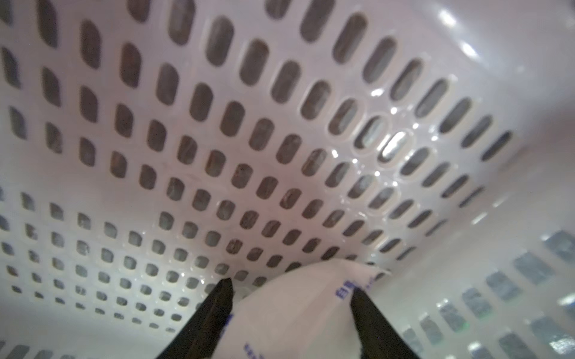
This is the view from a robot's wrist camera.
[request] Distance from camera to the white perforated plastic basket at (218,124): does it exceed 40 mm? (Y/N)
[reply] Y
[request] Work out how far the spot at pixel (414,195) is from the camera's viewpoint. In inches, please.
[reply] I'd estimate 3.0 in.
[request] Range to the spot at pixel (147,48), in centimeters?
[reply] The depth is 5.3 cm.
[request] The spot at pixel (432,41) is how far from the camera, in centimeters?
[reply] 5.2 cm.
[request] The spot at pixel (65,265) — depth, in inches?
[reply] About 3.7 in.
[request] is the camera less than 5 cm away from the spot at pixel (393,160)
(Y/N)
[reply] N
